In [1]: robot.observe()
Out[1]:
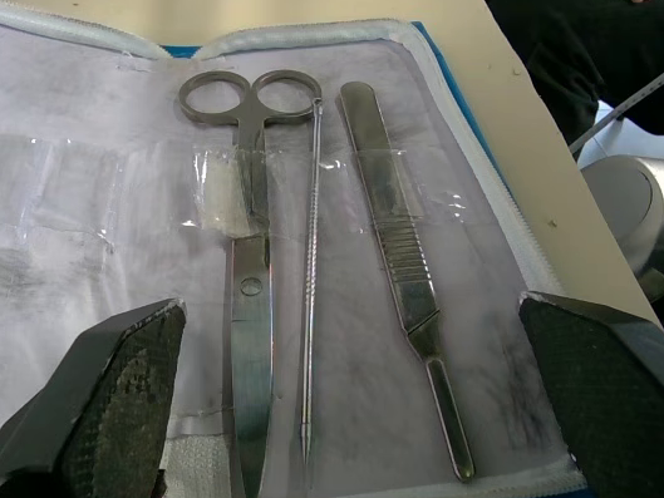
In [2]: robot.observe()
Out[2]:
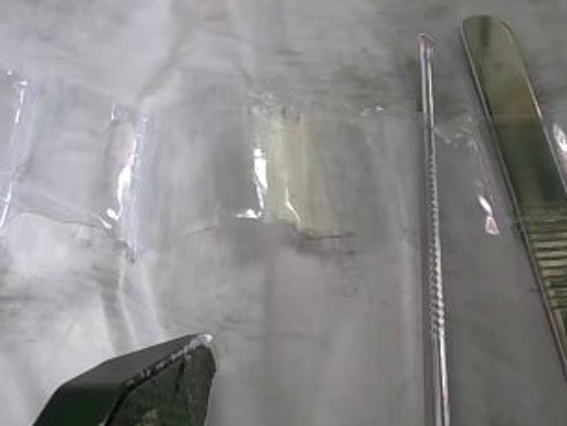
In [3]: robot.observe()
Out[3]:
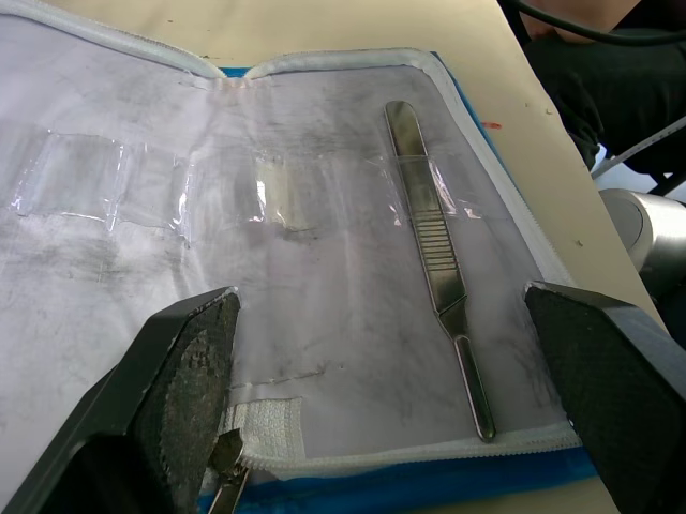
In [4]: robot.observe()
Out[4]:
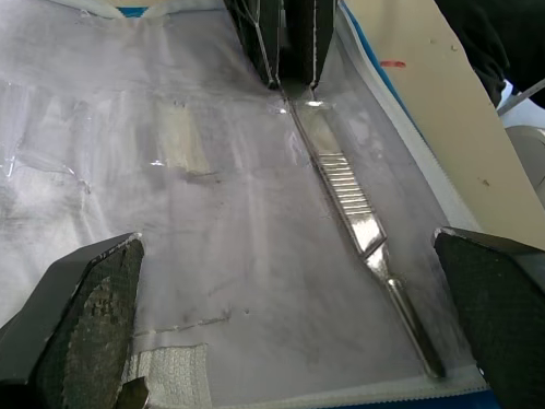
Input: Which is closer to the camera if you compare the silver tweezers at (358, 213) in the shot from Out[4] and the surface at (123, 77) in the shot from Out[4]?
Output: silver tweezers at (358, 213) in the shot from Out[4]
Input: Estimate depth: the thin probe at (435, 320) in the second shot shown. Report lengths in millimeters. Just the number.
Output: 105
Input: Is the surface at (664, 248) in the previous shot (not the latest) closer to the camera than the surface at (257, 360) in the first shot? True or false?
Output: false
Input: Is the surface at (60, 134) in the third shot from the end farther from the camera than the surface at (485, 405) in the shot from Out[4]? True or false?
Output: true
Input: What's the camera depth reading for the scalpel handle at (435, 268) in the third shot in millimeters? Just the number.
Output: 110
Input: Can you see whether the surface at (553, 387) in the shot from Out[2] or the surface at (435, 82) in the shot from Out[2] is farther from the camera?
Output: surface at (435, 82) in the shot from Out[2]
